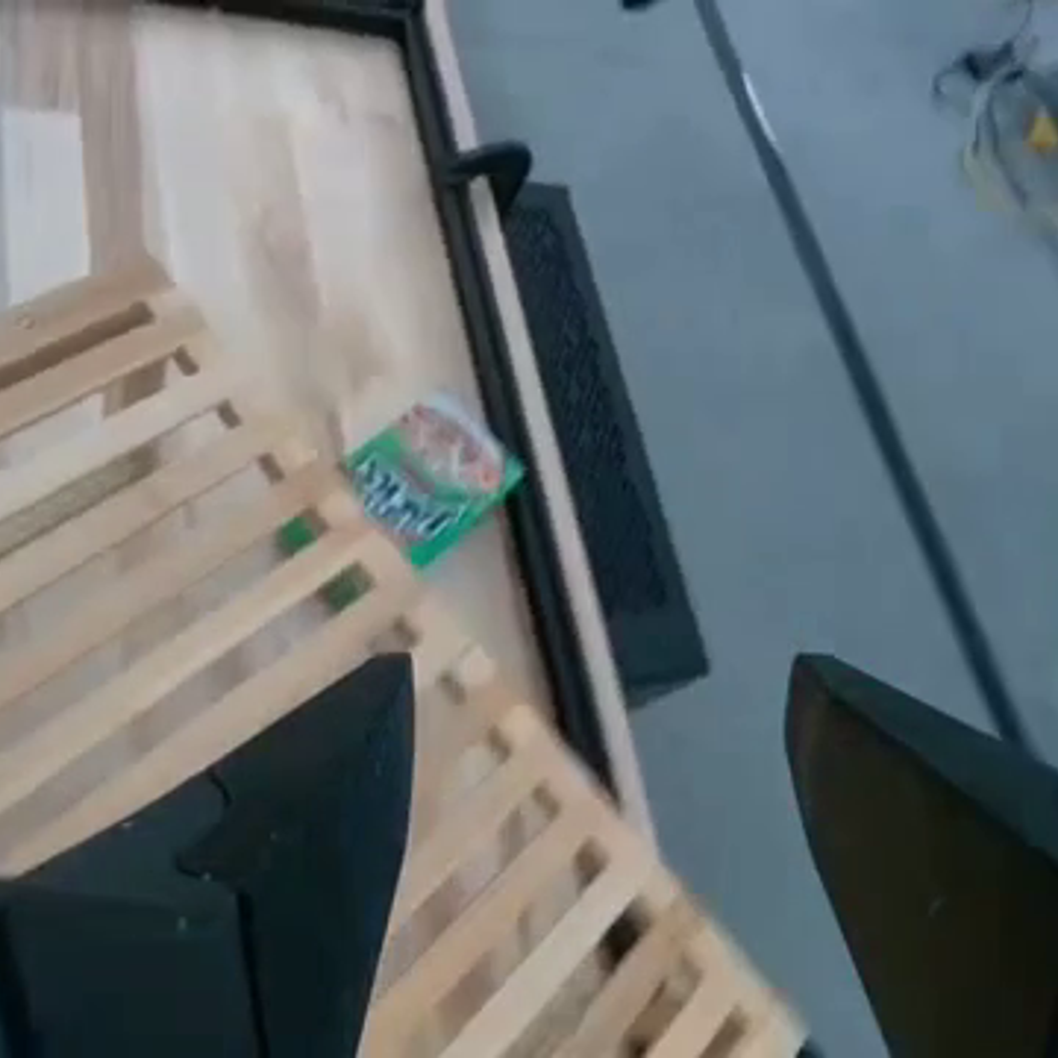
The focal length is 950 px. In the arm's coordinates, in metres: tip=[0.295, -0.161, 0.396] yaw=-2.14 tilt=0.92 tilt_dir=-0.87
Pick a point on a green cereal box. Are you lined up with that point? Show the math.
Green cereal box: at (436, 471)
Going straight down, the gripper lands at: (216, 960)
Offset right in the image ≈ 0.078 m
Offset up in the image ≈ 0.252 m
Image right, in the arm's axes = (cos(yaw), sin(yaw)) = (cos(-2.14), sin(-2.14)) = (-0.539, -0.842)
Image up, in the arm's axes = (-sin(yaw), cos(yaw)) = (0.842, -0.539)
Move = offset right · image right + offset up · image up = 0.078 · (-0.539, -0.842) + 0.252 · (0.842, -0.539) = (0.170, -0.202) m
New position = tip + move = (0.295, -0.161) + (0.170, -0.202) = (0.465, -0.363) m
Length of the move = √(0.170² + (-0.202)²) = 0.264 m
Lined up (within 0.02 m)? 0.264 ≥ 0.02, so no
